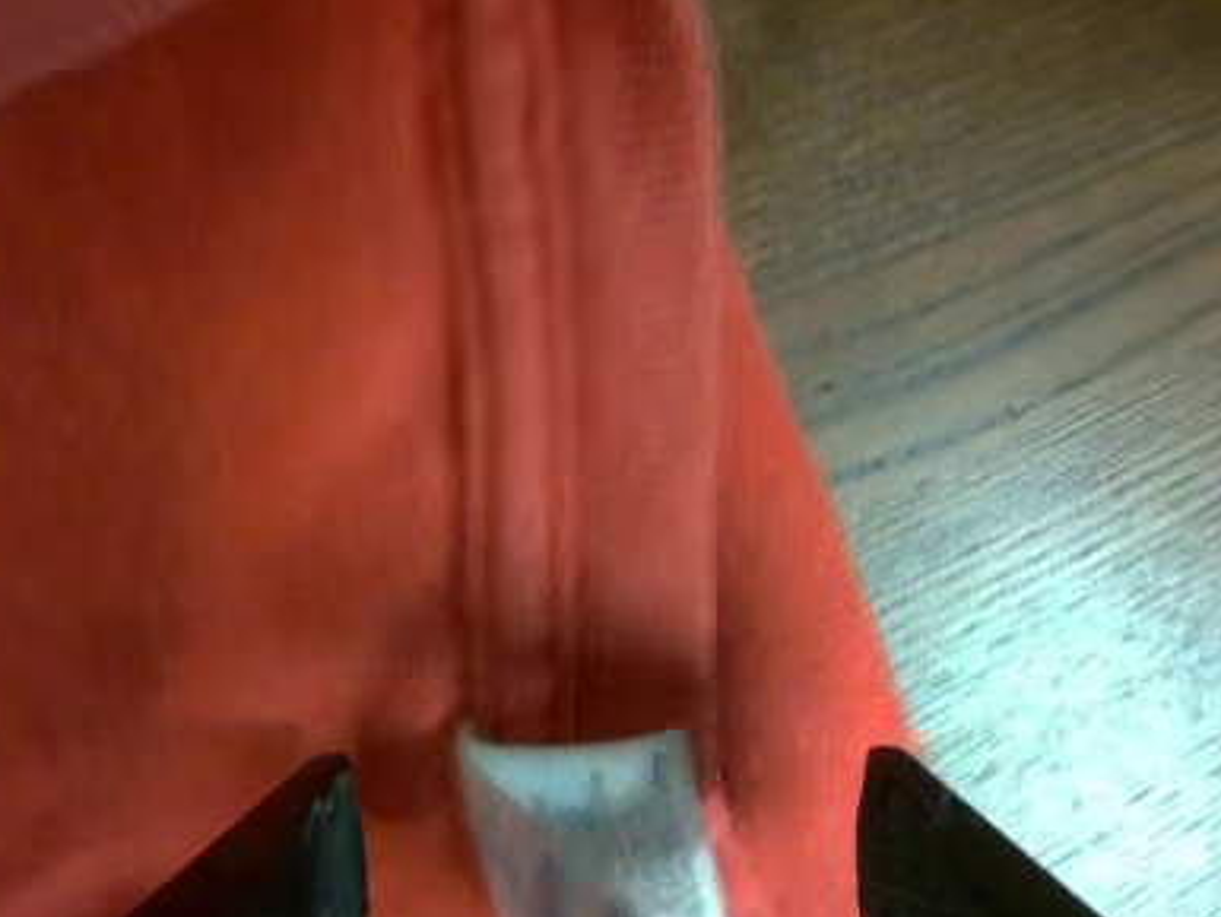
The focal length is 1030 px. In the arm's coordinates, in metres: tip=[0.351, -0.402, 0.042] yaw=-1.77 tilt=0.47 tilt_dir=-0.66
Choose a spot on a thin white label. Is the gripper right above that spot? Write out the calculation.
Thin white label: pixel (610, 851)
Where the gripper would land: (539, 675)
Offset right in the picture ≈ 0.009 m
Offset up in the picture ≈ -0.023 m
Picture right, in the arm's axes = (cos(yaw), sin(yaw)) = (cos(-1.77), sin(-1.77)) = (-0.198, -0.980)
Picture up, in the arm's axes = (-sin(yaw), cos(yaw)) = (0.980, -0.198)
Move = offset right × picture right + offset up × picture up = 0.009 × (-0.198, -0.980) + (-0.023) × (0.980, -0.198) = (-0.024, -0.004) m
Goal = tip + move = (0.351, -0.402) + (-0.024, -0.004) = (0.327, -0.406) m
Length of the move = √((-0.024)² + (-0.004)²) = 0.024 m
Lined up (within 0.02 m)? 0.024 ≥ 0.02, so no
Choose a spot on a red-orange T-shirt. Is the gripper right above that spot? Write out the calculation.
Red-orange T-shirt: pixel (77, 499)
Where the gripper would land: (539, 675)
Offset right in the picture ≈ -0.058 m
Offset up in the picture ≈ 0.025 m
Picture right, in the arm's axes = (cos(yaw), sin(yaw)) = (cos(-1.77), sin(-1.77)) = (-0.198, -0.980)
Picture up, in the arm's axes = (-sin(yaw), cos(yaw)) = (0.980, -0.198)
Move = offset right × picture right + offset up × picture up = -0.058 × (-0.198, -0.980) + 0.025 × (0.980, -0.198) = (0.036, 0.052) m
Goal = tip + move = (0.351, -0.402) + (0.036, 0.052) = (0.387, -0.350) m
Length of the move = √(0.036² + 0.052²) = 0.063 m
Lined up (within 0.02 m)? 0.063 ≥ 0.02, so no
